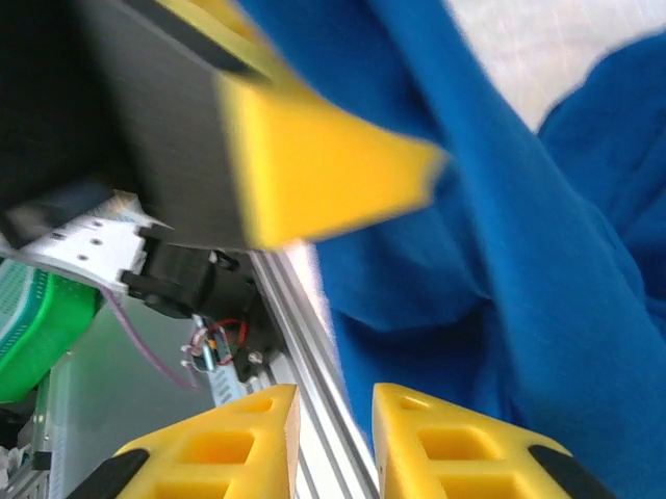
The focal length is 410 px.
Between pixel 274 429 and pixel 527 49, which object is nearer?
pixel 274 429

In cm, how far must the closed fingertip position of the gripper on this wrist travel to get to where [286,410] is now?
1.9

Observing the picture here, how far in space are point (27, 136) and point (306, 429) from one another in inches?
13.50

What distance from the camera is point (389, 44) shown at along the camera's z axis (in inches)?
2.77

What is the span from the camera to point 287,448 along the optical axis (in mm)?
75

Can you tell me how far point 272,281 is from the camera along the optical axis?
19.04 inches

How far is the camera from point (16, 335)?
682 millimetres

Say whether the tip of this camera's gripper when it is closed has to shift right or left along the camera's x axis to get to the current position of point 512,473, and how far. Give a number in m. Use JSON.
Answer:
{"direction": "right", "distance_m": 0.024}

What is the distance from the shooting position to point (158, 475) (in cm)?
5.8

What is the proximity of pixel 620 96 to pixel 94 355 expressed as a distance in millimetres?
803

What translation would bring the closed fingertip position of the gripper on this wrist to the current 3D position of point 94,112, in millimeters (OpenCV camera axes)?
(-55, -67, 0)

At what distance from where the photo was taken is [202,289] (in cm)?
41.8

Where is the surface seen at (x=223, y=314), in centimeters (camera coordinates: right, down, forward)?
(-11.8, 7.2, 46.1)

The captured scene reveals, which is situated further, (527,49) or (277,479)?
(527,49)

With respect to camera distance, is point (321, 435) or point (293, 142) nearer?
point (293, 142)

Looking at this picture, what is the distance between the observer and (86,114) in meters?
0.092

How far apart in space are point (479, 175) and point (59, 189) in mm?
95

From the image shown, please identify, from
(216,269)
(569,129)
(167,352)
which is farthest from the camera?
(167,352)

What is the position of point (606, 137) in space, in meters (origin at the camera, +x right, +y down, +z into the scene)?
(0.200, -0.081, 0.291)

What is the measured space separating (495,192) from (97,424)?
0.714 meters

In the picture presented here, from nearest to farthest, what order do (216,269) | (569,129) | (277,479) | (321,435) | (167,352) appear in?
(277,479) → (569,129) → (321,435) → (216,269) → (167,352)

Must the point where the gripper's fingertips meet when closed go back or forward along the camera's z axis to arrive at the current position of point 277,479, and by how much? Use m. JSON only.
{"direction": "back", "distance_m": 0.029}

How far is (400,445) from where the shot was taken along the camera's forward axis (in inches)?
2.53

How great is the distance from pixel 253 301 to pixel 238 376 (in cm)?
8.5

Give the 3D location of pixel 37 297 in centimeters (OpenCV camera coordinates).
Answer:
(-49.0, 7.9, 68.3)

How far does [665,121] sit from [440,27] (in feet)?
0.931

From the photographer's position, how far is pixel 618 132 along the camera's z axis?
286 millimetres
